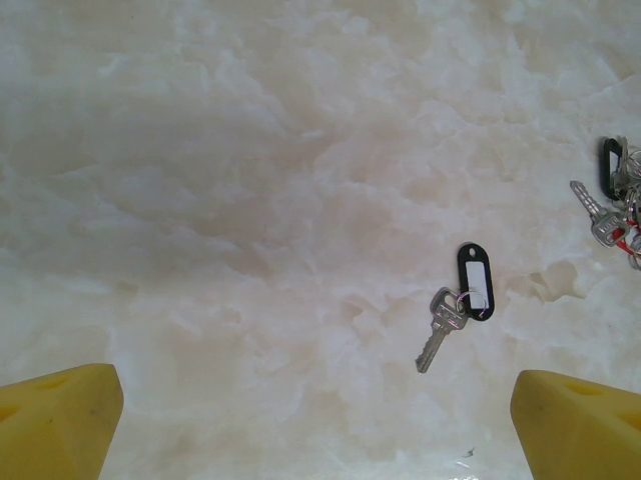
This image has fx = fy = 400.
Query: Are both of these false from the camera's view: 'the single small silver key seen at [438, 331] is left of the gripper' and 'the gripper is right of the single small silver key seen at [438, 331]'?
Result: Yes
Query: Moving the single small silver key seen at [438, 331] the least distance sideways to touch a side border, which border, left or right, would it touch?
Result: Right
